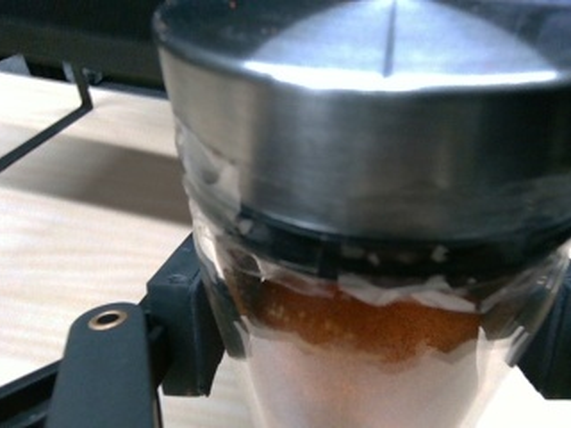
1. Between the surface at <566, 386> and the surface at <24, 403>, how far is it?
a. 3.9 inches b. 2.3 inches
a.
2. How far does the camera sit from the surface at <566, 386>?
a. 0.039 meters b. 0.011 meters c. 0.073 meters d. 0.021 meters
c.
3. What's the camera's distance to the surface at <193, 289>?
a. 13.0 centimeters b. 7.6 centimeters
b.
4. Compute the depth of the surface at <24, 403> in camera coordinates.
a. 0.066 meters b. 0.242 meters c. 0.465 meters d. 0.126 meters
a.
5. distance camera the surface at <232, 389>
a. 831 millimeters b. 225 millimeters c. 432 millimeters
b.
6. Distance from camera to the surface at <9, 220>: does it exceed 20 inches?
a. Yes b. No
b.
